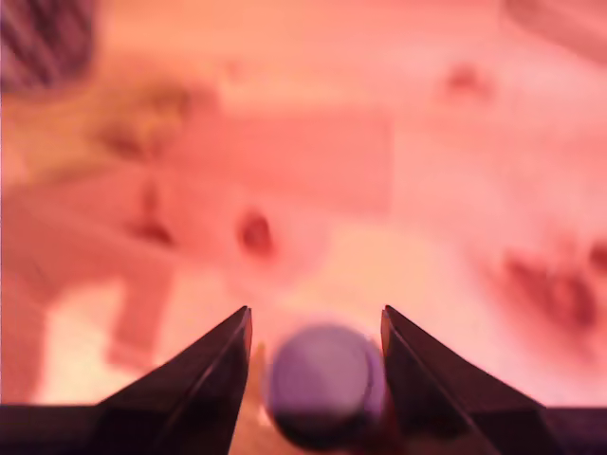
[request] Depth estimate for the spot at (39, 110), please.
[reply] 314 mm
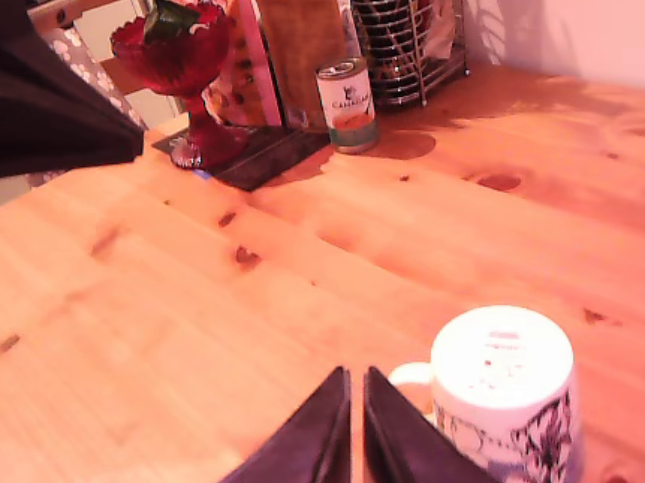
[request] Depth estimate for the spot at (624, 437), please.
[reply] 391 mm
